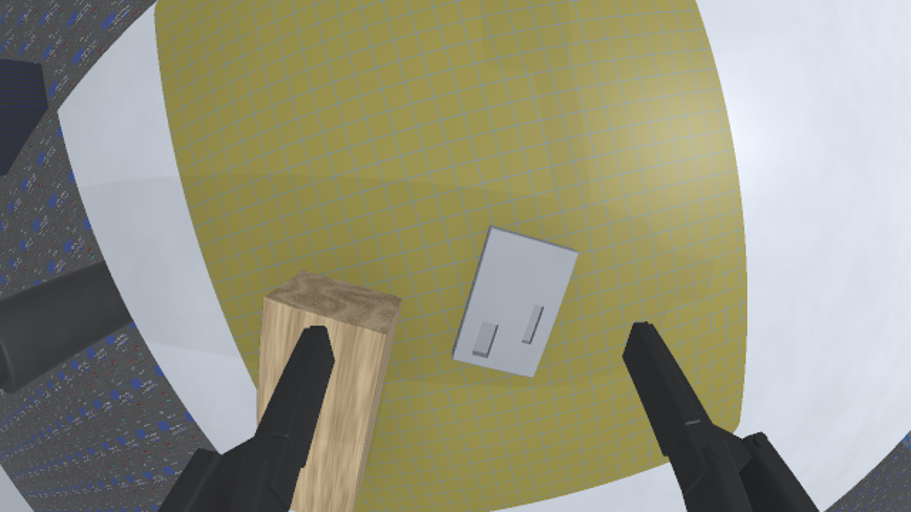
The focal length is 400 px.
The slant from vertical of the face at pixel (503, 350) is 90°.
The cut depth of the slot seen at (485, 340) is 5 millimeters.
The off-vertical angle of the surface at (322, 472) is 90°.
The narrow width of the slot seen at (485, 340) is 7 millimeters.
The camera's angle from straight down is 13°.
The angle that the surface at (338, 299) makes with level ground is 90°.
